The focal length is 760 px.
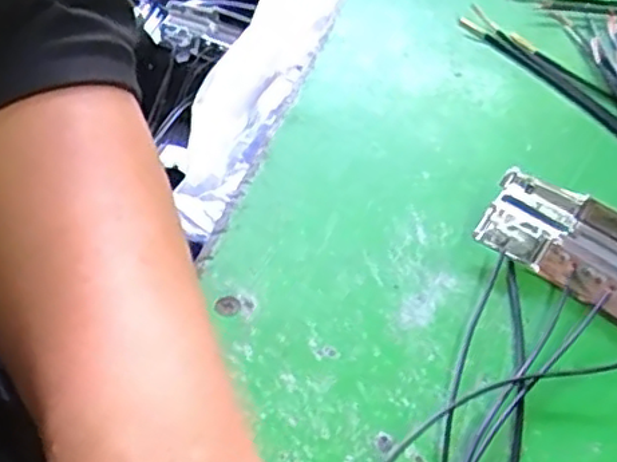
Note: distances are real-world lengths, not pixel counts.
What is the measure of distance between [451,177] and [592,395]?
0.116 m

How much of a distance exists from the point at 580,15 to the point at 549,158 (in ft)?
0.402

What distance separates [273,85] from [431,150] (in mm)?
106

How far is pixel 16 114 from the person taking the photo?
22.4 cm

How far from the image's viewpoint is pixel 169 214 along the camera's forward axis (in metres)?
0.239

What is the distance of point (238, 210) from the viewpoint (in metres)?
0.320

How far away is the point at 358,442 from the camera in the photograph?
0.252 m

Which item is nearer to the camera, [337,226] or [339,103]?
[337,226]

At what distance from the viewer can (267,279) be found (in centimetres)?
29.5

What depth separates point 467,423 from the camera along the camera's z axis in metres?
0.258

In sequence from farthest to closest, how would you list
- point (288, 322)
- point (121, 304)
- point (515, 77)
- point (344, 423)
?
point (515, 77)
point (288, 322)
point (344, 423)
point (121, 304)

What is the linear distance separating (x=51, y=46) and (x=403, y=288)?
0.500ft

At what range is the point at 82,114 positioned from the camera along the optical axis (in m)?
0.234

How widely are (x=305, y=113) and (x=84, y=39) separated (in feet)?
0.443

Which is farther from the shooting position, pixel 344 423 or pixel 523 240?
pixel 523 240

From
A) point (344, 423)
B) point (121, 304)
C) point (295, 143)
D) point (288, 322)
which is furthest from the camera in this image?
point (295, 143)

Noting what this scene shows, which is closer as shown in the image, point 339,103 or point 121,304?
point 121,304

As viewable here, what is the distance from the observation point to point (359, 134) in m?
0.358

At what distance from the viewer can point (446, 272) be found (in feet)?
0.993

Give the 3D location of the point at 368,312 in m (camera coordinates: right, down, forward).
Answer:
(0.023, 0.031, 0.288)

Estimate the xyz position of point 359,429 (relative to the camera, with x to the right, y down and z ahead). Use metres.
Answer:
(0.017, 0.067, 0.255)

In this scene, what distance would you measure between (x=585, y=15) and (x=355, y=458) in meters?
0.306

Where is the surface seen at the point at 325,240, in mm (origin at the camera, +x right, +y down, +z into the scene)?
(7, 4, 311)
